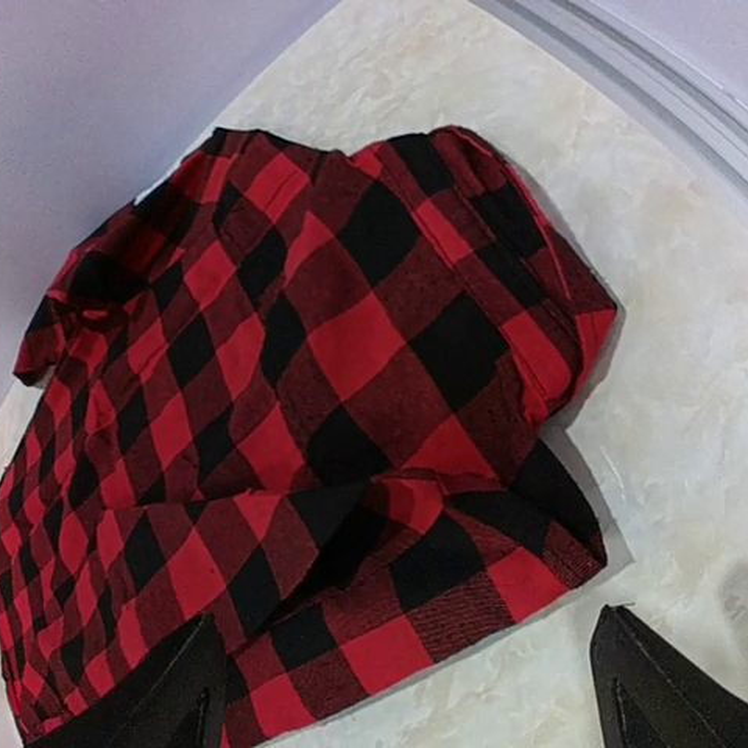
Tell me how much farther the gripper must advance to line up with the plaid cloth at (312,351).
Close to 0.169 m.
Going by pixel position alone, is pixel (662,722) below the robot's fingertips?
Yes.
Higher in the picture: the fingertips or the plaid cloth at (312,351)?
The plaid cloth at (312,351) is higher in the picture.
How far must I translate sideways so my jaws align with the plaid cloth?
About 0.043 m to the left, I think.
